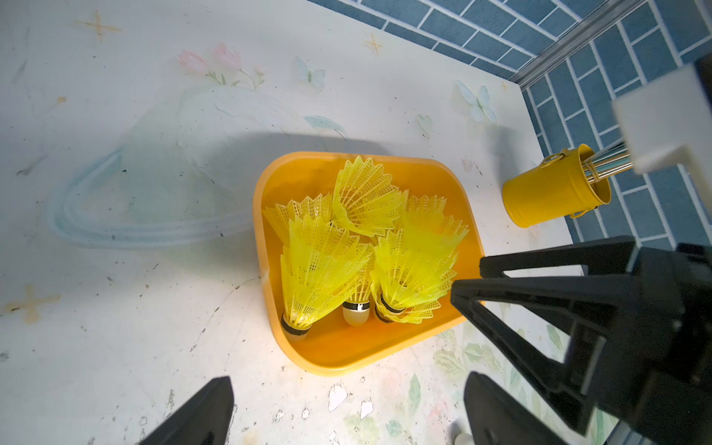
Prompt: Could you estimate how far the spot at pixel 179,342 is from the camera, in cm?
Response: 19.3 cm from the camera.

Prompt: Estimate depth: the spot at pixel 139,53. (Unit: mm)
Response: I'd estimate 229 mm.

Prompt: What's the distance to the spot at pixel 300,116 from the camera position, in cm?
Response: About 29.5 cm.

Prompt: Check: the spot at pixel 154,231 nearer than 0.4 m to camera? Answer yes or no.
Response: Yes

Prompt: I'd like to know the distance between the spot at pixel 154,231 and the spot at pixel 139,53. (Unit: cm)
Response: That's roughly 16.0 cm.

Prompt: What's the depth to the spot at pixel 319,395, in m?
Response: Approximately 0.231 m.

